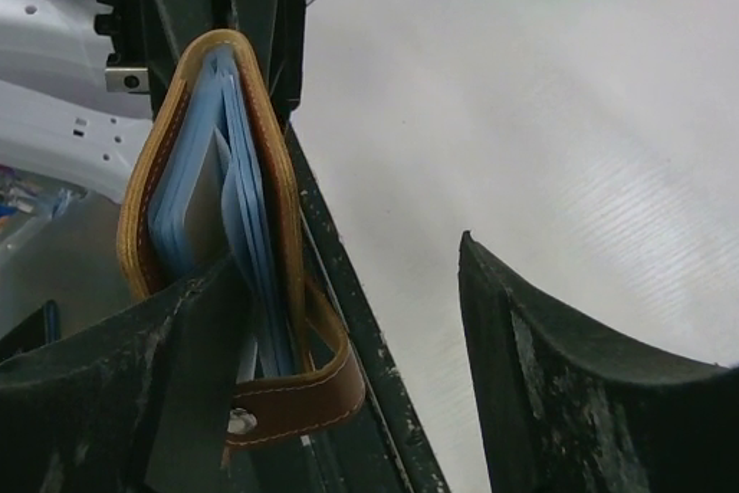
From the tips of the fingers, how far is it to the card holder at 278,408 (cm)? -> 4.2 centimeters
